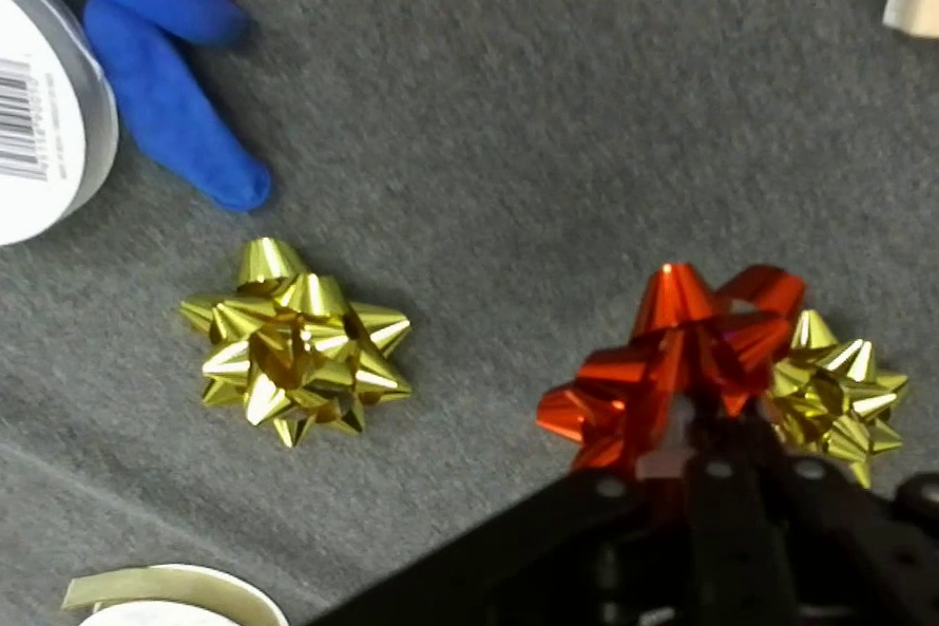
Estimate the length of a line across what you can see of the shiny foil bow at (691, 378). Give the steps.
Real size ≈ 2.9 cm
Edge pixels: (634, 327), (733, 416)
Size in the image = √((733 − 634)² + (416 − 327)²) = 133 px
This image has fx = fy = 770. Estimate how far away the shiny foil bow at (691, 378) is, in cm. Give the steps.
Depth = focal length × real size ÷ size in the image = 770 × 2.9 ÷ 133 = 16.8 cm
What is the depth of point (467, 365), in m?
0.270
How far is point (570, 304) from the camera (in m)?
0.259
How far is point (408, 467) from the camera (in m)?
0.293
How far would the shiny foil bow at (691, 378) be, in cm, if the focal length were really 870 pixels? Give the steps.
Depth = focal length × real size ÷ size in the image = 870 × 2.9 ÷ 133 = 19.0 cm
